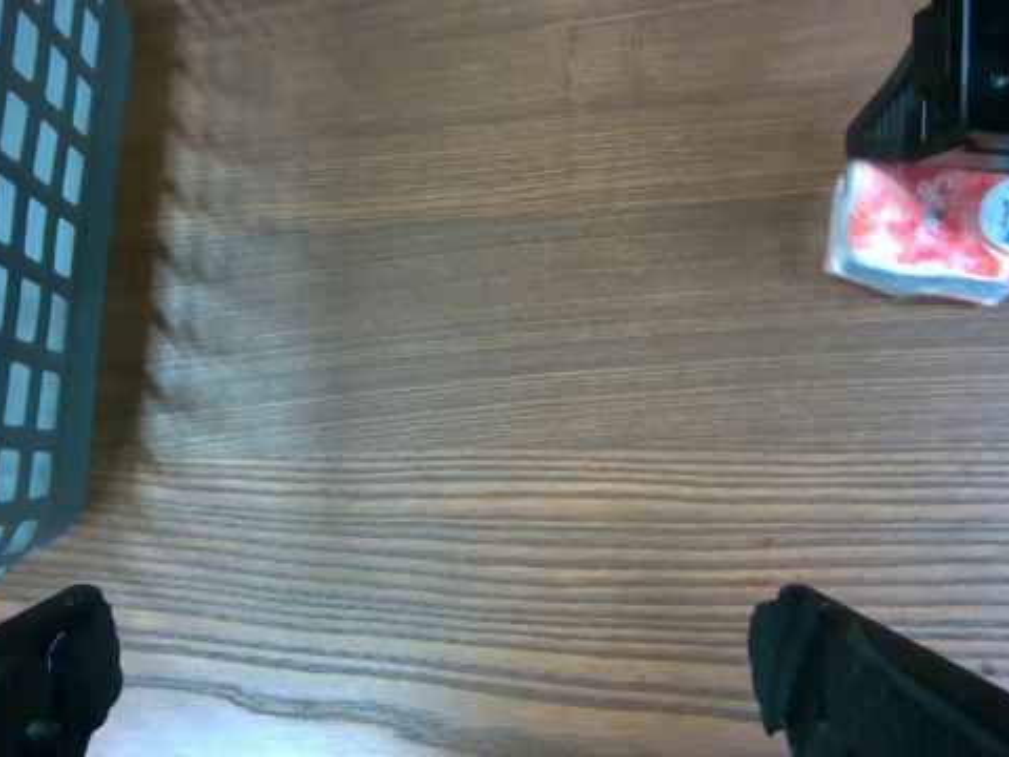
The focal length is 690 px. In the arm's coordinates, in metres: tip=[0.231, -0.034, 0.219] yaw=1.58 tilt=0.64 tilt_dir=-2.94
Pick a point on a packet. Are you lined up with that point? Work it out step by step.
Packet: at (932, 223)
Where the gripper would land if lowered straight down: (512, 536)
Error right in the picture ≈ 0.181 m
Error up in the picture ≈ 0.134 m
Picture right, in the arm's axes = (cos(yaw), sin(yaw)) = (cos(1.58), sin(1.58)) = (-0.009, 1.000)
Picture up, in the arm's axes = (-sin(yaw), cos(yaw)) = (-1.000, -0.009)
Move = error right · picture right + error up · picture up = 0.181 · (-0.009, 1.000) + 0.134 · (-1.000, -0.009) = (-0.136, 0.180) m
New position = tip + move = (0.231, -0.034) + (-0.136, 0.180) = (0.095, 0.146) m
Distance to move = √((-0.136)² + 0.180²) = 0.226 m
Lined up (within 0.02 m)? 0.226 ≥ 0.02, so no
